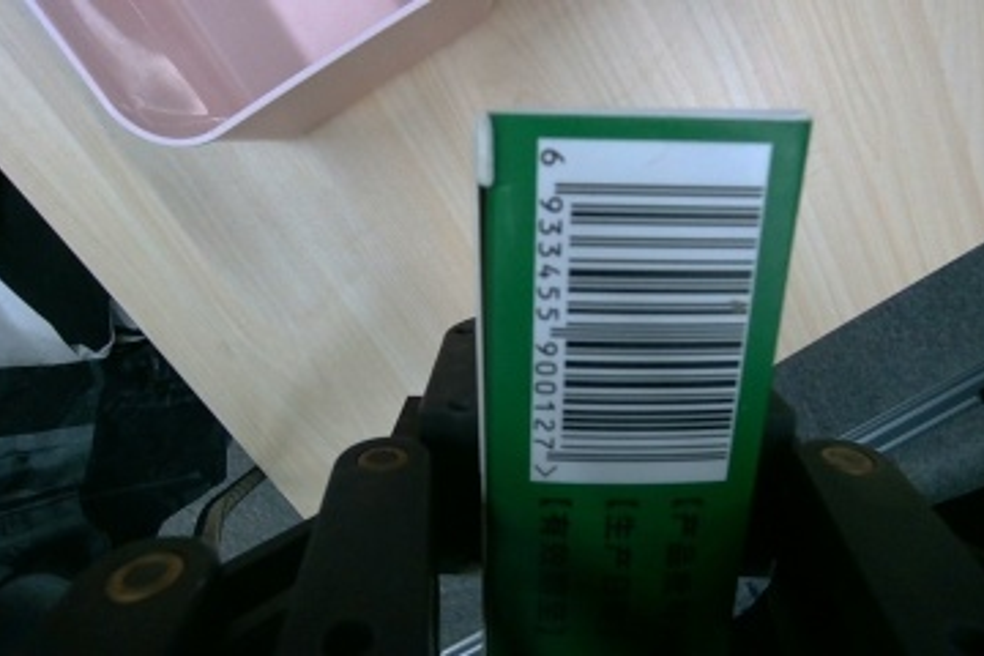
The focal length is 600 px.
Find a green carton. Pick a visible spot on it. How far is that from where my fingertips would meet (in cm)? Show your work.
Where the fingertips would meet: at (573, 361), depth ≈ 11.2 cm
Green carton: at (632, 381), depth ≈ 6.6 cm
Ahead = object depth - fingertip depth = 6.6 - 11.2 = -4.6 cm
Right of the fingertips ≈ 0.3 cm
Down from the fingertips ≈ -0.1 cm
Straight-line distance = sqrt(ahead^2 + right^2 + down^2) = sqrt((-4.6)^2 + 0.3^2 + (-0.1)^2) = 4.6 cm
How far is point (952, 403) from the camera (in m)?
1.18
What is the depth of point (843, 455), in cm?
7.4
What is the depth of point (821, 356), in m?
1.15
